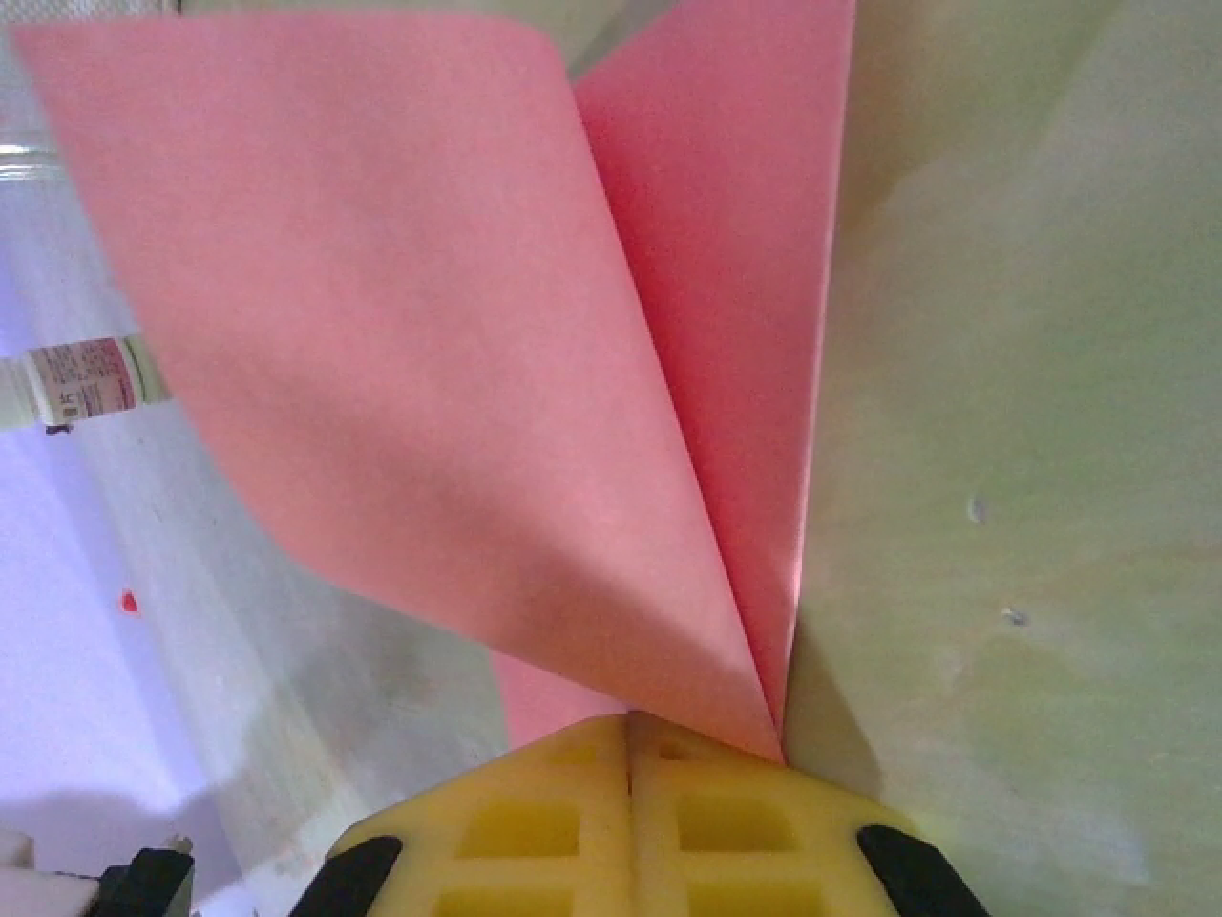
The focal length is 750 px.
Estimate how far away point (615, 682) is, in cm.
8.1
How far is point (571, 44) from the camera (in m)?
0.069
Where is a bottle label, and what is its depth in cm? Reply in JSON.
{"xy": [86, 379], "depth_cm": 27.0}
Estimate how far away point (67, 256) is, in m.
0.348
